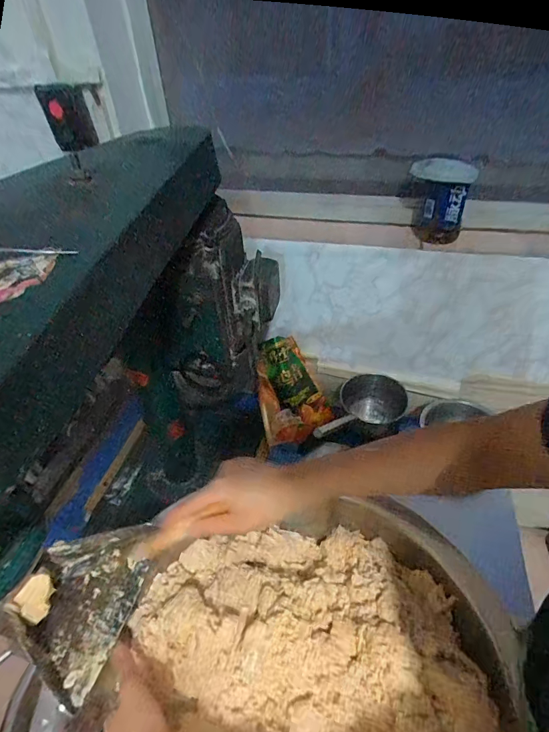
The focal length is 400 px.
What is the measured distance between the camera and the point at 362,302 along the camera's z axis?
0.903m

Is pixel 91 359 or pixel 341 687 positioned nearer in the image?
pixel 341 687

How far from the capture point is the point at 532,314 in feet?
2.732

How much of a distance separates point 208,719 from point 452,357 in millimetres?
825

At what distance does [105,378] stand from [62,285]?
18.8 cm

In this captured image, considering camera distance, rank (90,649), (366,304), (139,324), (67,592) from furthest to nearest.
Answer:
(366,304) > (139,324) > (67,592) > (90,649)

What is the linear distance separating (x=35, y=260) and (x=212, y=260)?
1.101 feet

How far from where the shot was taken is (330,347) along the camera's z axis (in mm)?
1004

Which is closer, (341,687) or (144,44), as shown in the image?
(341,687)

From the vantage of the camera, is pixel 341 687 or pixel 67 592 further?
pixel 67 592

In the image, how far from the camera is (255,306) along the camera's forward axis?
716 mm

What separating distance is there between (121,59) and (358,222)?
59.7cm

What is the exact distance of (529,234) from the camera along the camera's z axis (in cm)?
79.9

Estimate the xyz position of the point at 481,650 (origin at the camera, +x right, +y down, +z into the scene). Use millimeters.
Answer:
(224, 308, 427)

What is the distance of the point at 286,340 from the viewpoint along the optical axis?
972mm

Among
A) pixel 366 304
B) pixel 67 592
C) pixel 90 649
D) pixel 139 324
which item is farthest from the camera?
pixel 366 304

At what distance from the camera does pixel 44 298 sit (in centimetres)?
69.3

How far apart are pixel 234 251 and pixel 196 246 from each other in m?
0.073

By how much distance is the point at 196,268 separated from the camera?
2.190ft

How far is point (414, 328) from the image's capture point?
3.019 ft

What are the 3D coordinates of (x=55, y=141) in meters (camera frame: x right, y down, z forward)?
(-0.447, -0.458, 0.808)

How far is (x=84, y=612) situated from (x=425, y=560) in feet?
1.272

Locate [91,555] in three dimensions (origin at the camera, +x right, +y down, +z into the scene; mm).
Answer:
(-215, 223, 465)
